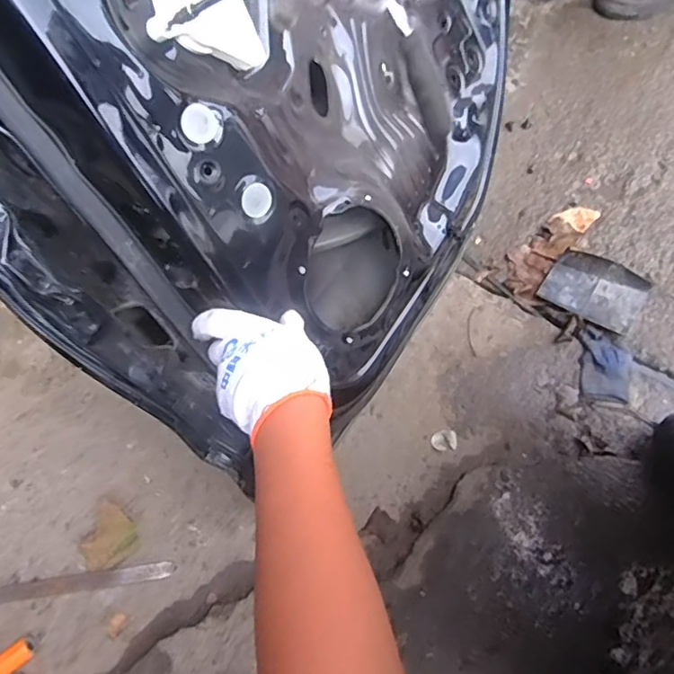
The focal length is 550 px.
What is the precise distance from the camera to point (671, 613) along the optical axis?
639mm

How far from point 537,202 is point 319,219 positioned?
0.542 m

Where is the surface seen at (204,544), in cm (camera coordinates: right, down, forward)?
(-16.9, 26.3, 70.5)

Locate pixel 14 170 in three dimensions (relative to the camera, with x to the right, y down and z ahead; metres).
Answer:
(-0.254, -0.132, 0.438)

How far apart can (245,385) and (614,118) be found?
3.097ft

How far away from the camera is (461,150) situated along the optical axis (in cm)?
77.1

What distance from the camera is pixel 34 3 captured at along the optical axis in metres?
0.365

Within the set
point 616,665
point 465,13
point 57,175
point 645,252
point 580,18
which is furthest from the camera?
point 580,18

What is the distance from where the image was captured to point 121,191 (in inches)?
18.16

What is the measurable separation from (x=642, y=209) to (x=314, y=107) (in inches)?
25.25

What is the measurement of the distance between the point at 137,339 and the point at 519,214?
673 mm

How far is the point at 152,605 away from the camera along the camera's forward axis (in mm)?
662

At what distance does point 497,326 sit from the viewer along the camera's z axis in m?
0.842

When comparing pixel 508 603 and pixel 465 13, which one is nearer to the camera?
pixel 508 603

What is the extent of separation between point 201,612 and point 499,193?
0.789 meters

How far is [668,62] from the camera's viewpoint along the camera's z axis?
1.078 metres

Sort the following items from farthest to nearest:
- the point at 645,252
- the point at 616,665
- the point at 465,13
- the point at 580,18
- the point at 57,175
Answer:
the point at 580,18 > the point at 645,252 > the point at 465,13 > the point at 616,665 > the point at 57,175

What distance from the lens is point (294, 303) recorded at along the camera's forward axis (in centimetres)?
55.8

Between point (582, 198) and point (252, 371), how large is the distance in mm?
756

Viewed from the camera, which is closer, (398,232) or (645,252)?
(398,232)

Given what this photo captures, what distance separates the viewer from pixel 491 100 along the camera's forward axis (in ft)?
2.600

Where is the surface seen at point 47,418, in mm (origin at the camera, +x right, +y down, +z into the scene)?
(-391, 110, 749)
